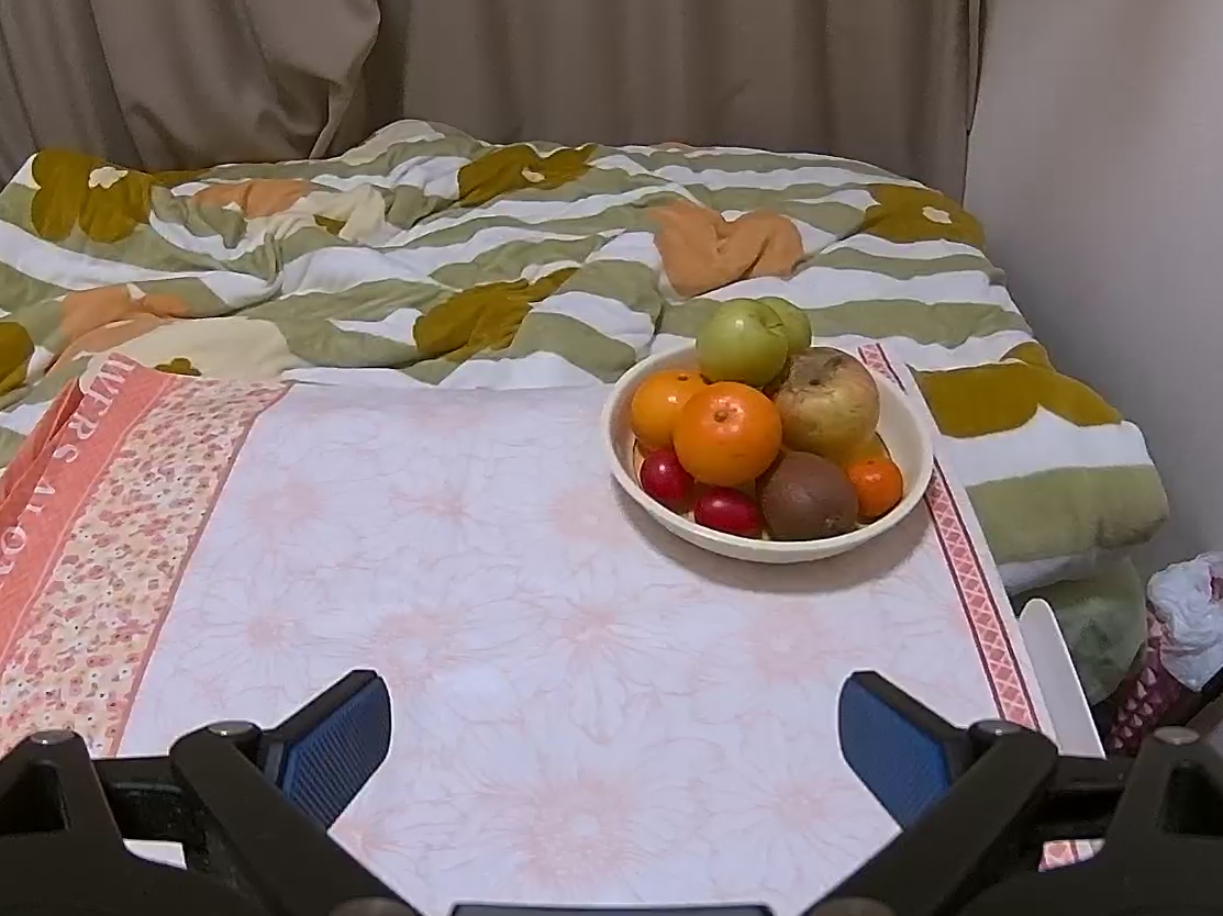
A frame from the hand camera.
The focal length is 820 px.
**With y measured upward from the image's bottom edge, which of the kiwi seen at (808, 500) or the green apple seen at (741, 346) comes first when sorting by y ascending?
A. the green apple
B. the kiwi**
B.

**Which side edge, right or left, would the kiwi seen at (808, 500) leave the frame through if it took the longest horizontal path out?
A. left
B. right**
A.

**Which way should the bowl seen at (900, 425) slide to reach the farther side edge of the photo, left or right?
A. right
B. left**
B.

